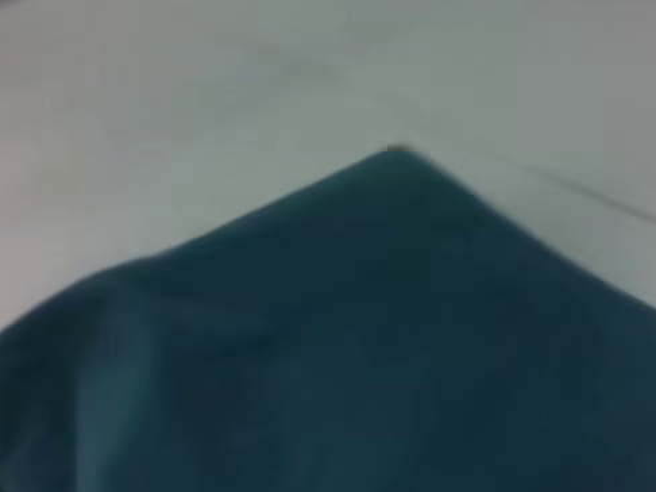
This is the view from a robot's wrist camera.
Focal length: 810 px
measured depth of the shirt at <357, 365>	13.8 inches
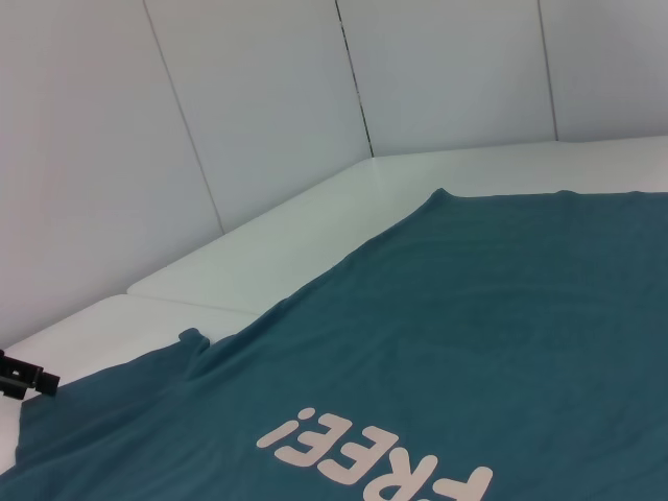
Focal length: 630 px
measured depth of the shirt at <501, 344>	19.8 inches
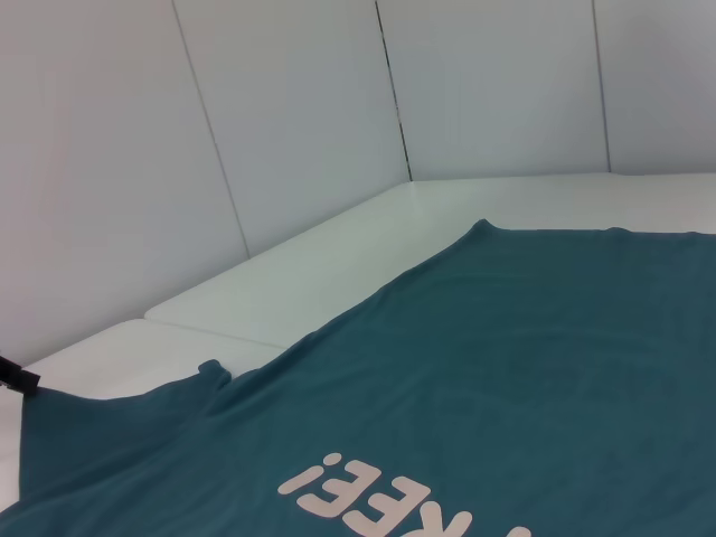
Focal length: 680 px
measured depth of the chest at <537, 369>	21.2 inches
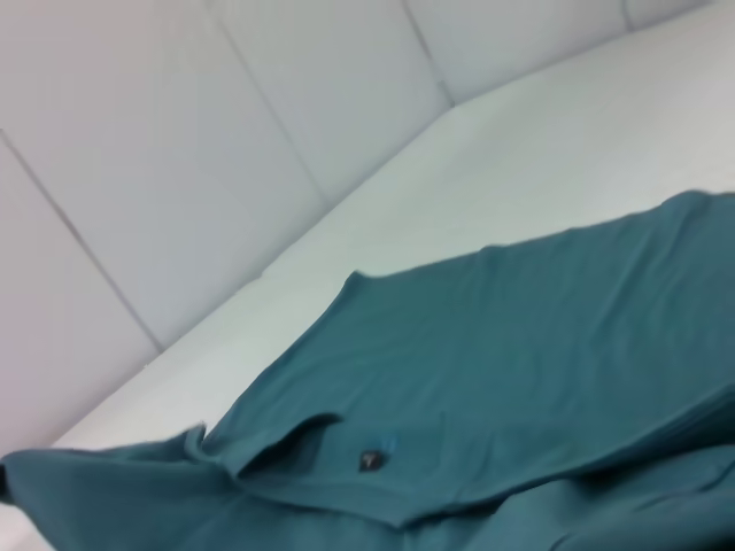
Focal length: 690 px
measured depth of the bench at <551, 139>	34.3 inches
